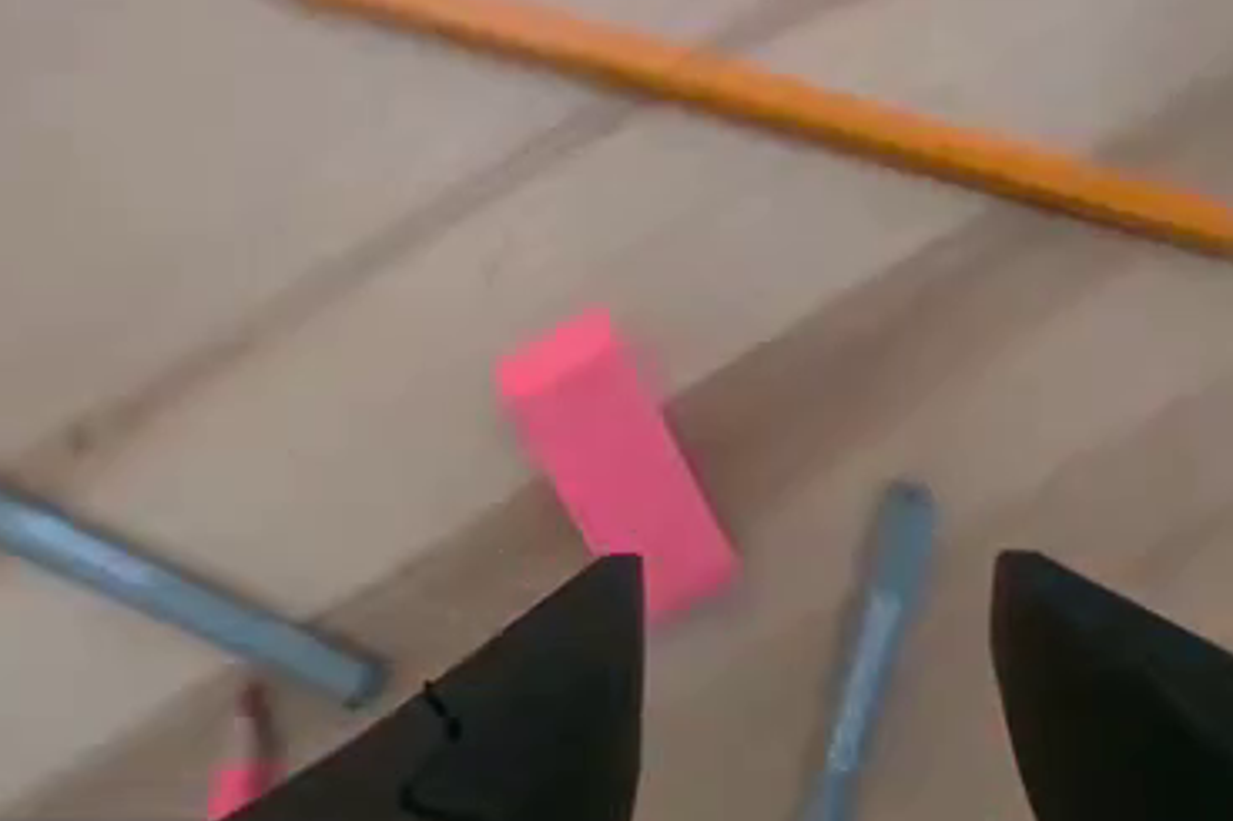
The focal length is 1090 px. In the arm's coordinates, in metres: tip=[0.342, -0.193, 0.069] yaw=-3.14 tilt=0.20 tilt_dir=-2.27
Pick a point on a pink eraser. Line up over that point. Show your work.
Pink eraser: at (621, 464)
Where the gripper would land: (726, 442)
Gap right in the picture ≈ -0.018 m
Gap up in the picture ≈ -0.003 m
Picture right, in the arm's axes = (cos(yaw), sin(yaw)) = (cos(-3.14), sin(-3.14)) = (-1.000, -0.002)
Picture up, in the arm's axes = (-sin(yaw), cos(yaw)) = (0.002, -1.000)
Move = gap right × picture right + gap up × picture up = -0.018 × (-1.000, -0.002) + (-0.003) × (0.002, -1.000) = (0.018, 0.003) m
Target = tip + move = (0.342, -0.193) + (0.018, 0.003) = (0.360, -0.190) m
Distance to move = √(0.018² + 0.003²) = 0.018 m
Already lined up (within 0.02 m)? 0.018 < 0.02, so yes
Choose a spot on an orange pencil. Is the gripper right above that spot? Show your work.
Orange pencil: at (785, 112)
Where the gripper would land: (726, 442)
Gap right in the picture ≈ 0.010 m
Gap up in the picture ≈ 0.054 m
Picture right, in the arm's axes = (cos(yaw), sin(yaw)) = (cos(-3.14), sin(-3.14)) = (-1.000, -0.002)
Picture up, in the arm's axes = (-sin(yaw), cos(yaw)) = (0.002, -1.000)
Move = gap right × picture right + gap up × picture up = 0.010 × (-1.000, -0.002) + 0.054 × (0.002, -1.000) = (-0.010, -0.054) m
Target = tip + move = (0.342, -0.193) + (-0.010, -0.054) = (0.332, -0.247) m
Distance to move = √((-0.010)² + (-0.054)²) = 0.055 m
Lined up (within 0.02 m)? 0.055 ≥ 0.02, so no
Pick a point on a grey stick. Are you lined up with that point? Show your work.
Grey stick: at (849, 685)
Where the gripper would land: (726, 442)
Gap right in the picture ≈ 0.021 m
Gap up in the picture ≈ -0.043 m
Picture right, in the arm's axes = (cos(yaw), sin(yaw)) = (cos(-3.14), sin(-3.14)) = (-1.000, -0.002)
Picture up, in the arm's axes = (-sin(yaw), cos(yaw)) = (0.002, -1.000)
Move = gap right × picture right + gap up × picture up = 0.021 × (-1.000, -0.002) + (-0.043) × (0.002, -1.000) = (-0.021, 0.043) m
Target = tip + move = (0.342, -0.193) + (-0.021, 0.043) = (0.321, -0.150) m
Distance to move = √((-0.021)² + 0.043²) = 0.048 m
Lined up (within 0.02 m)? 0.048 ≥ 0.02, so no
